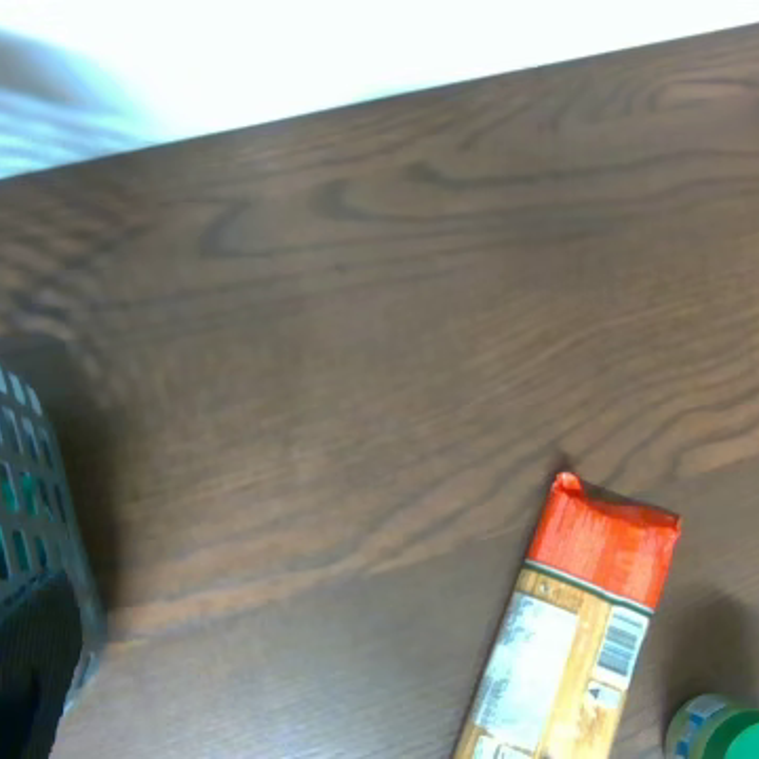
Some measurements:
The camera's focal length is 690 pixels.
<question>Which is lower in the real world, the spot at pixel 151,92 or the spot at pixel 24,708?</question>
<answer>The spot at pixel 151,92.</answer>
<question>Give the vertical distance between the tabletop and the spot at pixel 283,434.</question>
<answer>About 0.0 cm.</answer>
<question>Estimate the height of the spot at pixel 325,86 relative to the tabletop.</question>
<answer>About 2.4 cm.</answer>
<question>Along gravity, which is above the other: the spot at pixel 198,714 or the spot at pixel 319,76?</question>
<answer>The spot at pixel 319,76.</answer>
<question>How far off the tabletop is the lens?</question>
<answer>About 46.7 cm.</answer>
